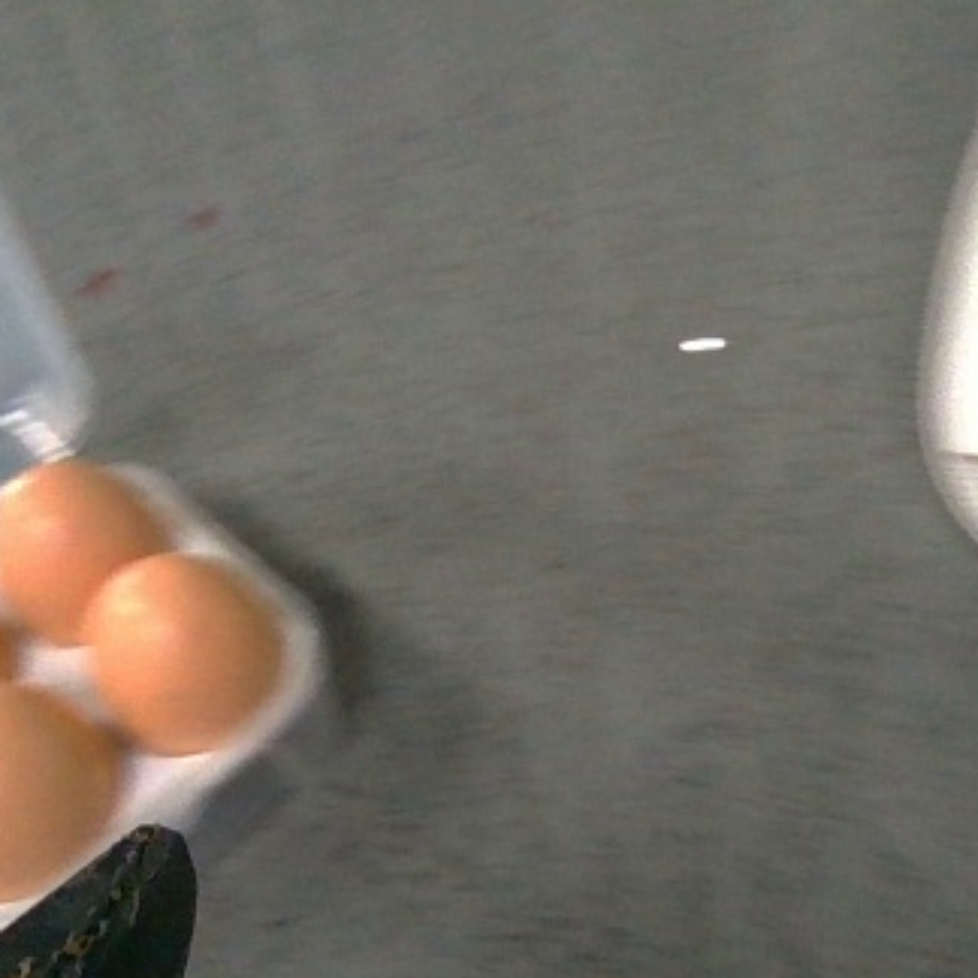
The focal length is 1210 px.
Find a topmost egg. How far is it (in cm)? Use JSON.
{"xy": [70, 523], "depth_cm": 27.7}
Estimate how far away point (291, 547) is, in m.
0.342
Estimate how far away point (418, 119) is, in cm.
48.3
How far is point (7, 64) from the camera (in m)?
0.552
